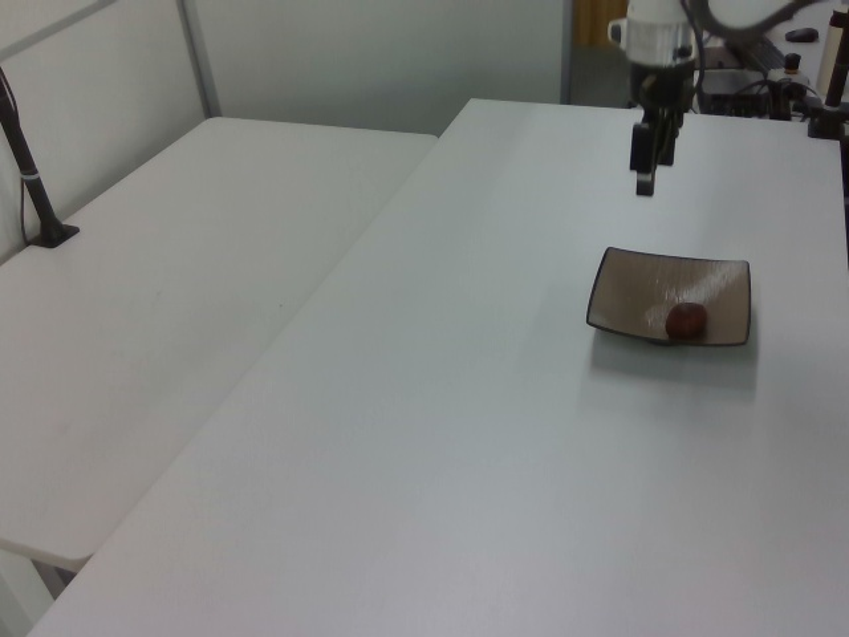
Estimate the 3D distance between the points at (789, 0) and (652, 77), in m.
0.200
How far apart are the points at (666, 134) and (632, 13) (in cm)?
15.5
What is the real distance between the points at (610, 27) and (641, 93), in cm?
10.6
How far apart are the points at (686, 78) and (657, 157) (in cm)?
9.8
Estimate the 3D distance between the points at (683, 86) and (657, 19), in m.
0.094
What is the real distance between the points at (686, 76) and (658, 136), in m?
0.077
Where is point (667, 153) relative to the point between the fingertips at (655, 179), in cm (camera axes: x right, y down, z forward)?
2.1, -3.9, 1.7
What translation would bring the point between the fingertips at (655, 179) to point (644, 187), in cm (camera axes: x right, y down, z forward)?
-2.9, 1.8, -4.8
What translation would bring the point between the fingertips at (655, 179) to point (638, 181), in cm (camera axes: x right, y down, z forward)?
-3.6, 1.0, -5.0
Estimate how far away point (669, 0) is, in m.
0.907
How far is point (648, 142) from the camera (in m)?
0.981
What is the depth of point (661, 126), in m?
1.003
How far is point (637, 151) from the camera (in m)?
0.993
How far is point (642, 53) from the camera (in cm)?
95.1
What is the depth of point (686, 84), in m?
0.974
